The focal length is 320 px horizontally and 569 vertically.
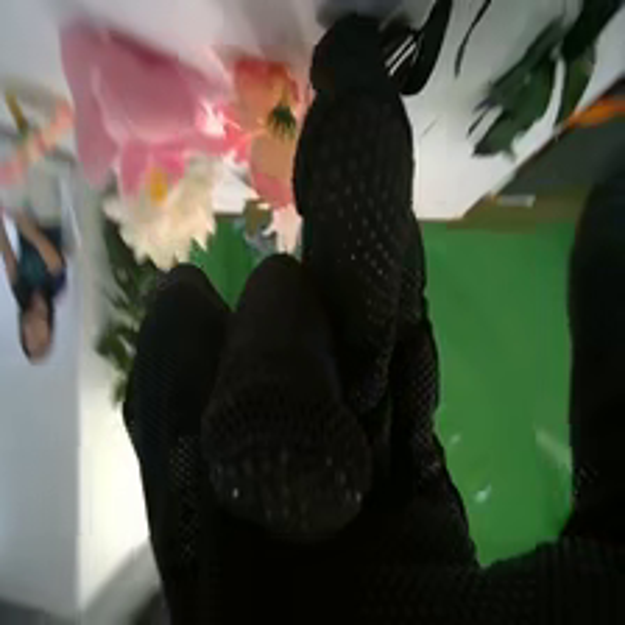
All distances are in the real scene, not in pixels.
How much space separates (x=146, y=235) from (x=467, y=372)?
118.6 centimetres

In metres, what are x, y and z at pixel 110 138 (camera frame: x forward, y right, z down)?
(0.113, -0.074, -0.035)

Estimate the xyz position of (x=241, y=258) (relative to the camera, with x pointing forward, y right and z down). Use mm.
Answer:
(1359, -319, -126)

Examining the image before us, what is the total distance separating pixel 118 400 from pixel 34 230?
1.049 m

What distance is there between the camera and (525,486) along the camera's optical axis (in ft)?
3.802

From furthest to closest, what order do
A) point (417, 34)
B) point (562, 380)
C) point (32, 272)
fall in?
point (32, 272)
point (562, 380)
point (417, 34)

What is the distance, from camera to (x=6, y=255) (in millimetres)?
2088

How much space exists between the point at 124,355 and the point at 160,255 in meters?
2.973

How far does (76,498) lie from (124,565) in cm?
68.7

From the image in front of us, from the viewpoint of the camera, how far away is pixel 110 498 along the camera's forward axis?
281.1 centimetres

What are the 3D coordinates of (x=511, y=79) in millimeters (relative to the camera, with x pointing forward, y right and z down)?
(117, 73, -48)

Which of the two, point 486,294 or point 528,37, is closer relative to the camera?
point 528,37

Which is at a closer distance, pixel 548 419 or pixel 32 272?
pixel 548 419

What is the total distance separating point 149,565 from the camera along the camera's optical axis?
3.281 m

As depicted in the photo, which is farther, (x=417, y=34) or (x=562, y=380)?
(x=562, y=380)

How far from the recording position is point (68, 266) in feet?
8.090

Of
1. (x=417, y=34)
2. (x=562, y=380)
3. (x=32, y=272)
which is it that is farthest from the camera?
(x=32, y=272)

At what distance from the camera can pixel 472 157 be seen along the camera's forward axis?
17.4 centimetres

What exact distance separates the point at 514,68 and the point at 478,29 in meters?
0.024

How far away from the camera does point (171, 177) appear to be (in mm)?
134

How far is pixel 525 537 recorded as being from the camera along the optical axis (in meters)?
1.166

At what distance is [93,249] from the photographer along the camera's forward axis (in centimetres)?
255.6

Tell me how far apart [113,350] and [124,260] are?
0.452m
